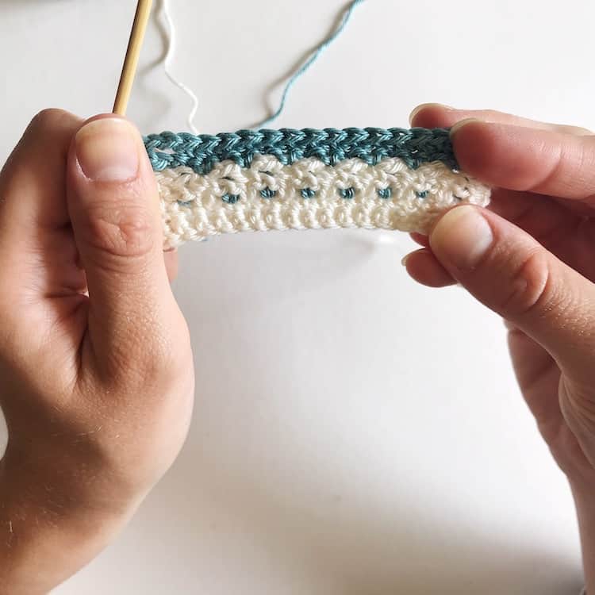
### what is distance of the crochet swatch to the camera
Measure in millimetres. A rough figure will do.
232 mm.

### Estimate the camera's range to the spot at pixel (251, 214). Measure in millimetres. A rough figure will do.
235 mm.

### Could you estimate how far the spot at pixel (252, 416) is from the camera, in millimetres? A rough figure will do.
296 mm.

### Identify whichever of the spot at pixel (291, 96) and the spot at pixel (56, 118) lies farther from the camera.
The spot at pixel (291, 96).

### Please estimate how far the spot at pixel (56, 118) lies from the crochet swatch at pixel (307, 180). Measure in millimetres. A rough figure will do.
67 mm.

